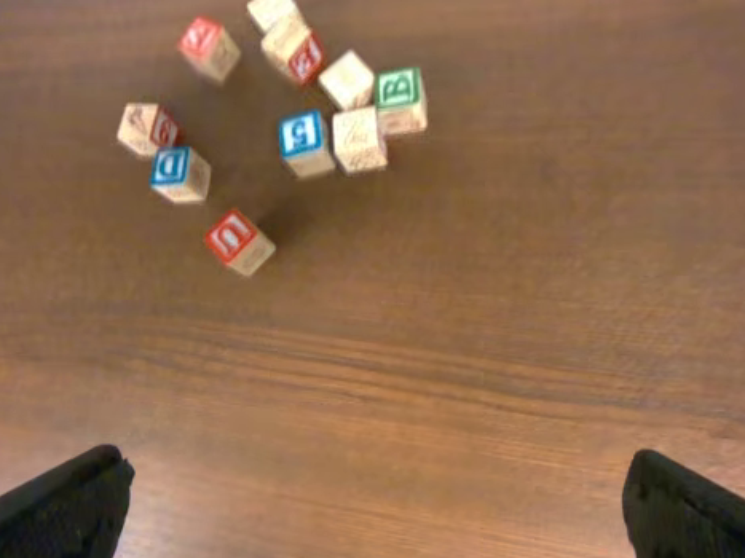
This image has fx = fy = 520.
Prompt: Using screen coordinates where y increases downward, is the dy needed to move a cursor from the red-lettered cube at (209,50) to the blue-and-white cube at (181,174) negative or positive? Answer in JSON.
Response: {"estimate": "positive"}

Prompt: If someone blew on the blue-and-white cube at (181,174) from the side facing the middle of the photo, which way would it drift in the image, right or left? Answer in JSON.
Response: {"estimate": "left"}

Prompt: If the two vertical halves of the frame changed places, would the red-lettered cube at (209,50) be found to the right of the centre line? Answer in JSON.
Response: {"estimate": "yes"}

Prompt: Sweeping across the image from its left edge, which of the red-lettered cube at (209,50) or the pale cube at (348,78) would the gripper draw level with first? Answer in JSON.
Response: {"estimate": "the red-lettered cube"}

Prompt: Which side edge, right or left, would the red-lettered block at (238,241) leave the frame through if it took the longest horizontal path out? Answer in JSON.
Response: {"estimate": "right"}

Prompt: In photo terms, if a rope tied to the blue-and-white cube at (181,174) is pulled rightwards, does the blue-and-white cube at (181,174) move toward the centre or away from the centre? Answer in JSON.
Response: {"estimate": "toward the centre"}

